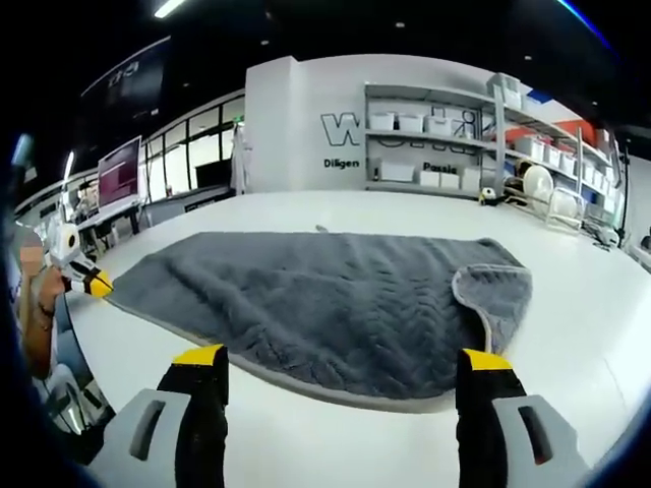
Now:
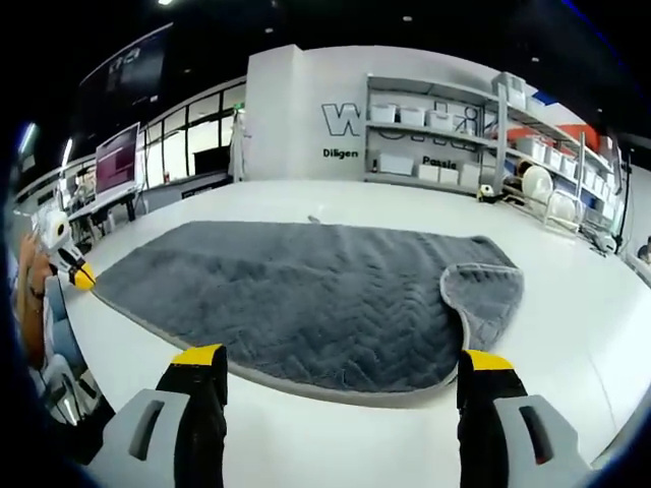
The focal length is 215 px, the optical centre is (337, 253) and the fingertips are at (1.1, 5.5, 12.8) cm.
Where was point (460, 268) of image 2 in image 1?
[470, 269]
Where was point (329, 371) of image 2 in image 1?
[357, 376]
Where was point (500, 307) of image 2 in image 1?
[512, 306]
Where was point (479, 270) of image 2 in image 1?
[489, 271]
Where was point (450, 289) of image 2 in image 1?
[462, 290]
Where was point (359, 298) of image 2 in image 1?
[374, 304]
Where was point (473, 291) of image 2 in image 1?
[485, 291]
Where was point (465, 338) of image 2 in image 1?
[487, 334]
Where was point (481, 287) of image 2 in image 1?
[492, 287]
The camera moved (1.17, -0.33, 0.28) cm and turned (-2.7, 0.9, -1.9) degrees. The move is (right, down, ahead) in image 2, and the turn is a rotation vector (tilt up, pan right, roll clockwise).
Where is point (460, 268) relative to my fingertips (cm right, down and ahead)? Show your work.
Same point in image 1: (470, 269)
Lens distortion: too large to triangulate
Depth ≈ 23.4 cm
Right of the camera ≈ 15.1 cm
Down from the camera ≈ 1.9 cm
From the fingertips = (right, down, depth) − fingertips = (15.1, 1.9, 23.4) − (1.1, 5.5, 12.8) = (14.0, -3.6, 10.6) cm
Would the fingertips close on that exact spot? no
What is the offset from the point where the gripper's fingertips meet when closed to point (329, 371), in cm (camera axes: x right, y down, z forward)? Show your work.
Same point in image 1: (357, 376)
Lens distortion: too large to triangulate
Depth ≈ 14.0 cm
Right of the camera ≈ -0.6 cm
Down from the camera ≈ 8.6 cm
From the fingertips = (right, down, depth) − fingertips = (-0.6, 8.6, 14.0) − (1.1, 5.5, 12.8) = (-1.7, 3.1, 1.2) cm
Would the fingertips close on that exact spot? no
